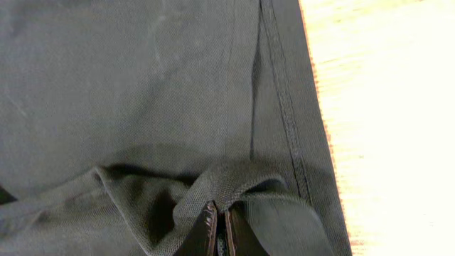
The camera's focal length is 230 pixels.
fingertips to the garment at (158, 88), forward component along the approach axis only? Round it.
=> approx. 0.07 m
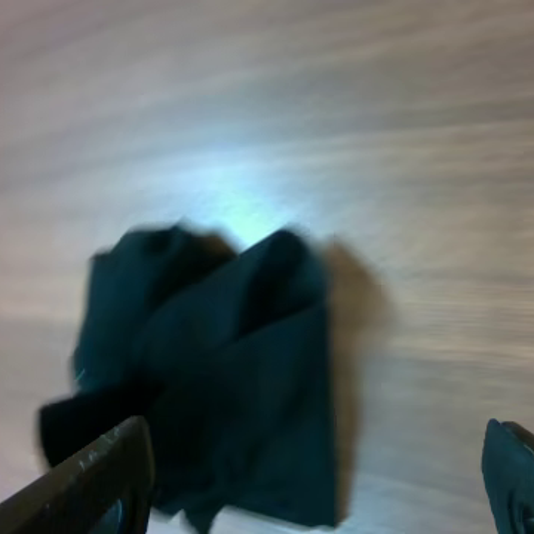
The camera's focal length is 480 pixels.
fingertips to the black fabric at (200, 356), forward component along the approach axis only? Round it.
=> approx. 0.19 m
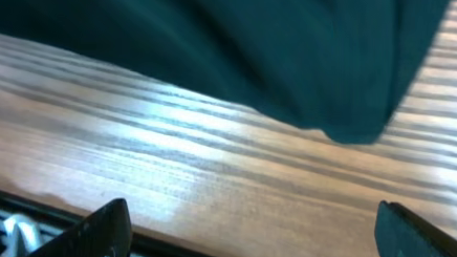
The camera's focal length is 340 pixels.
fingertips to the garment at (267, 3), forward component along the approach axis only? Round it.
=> approx. 0.10 m
